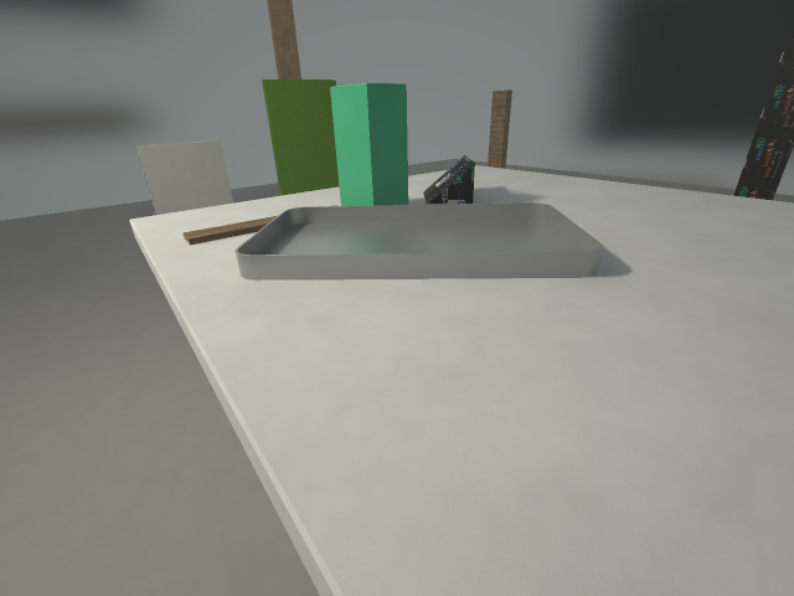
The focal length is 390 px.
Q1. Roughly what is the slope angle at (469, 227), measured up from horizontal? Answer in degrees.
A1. 0

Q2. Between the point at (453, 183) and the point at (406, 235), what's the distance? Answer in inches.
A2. 6.9

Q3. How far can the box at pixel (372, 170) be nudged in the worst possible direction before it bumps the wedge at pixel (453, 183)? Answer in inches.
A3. 1.8

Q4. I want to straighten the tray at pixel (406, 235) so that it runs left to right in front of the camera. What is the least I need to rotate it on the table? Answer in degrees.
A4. 3

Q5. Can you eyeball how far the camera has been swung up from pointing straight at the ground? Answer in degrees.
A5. 64

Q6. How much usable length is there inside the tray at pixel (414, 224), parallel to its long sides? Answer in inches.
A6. 12.6

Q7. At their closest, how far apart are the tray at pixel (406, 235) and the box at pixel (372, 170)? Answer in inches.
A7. 0.7

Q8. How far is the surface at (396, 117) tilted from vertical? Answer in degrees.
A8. 0

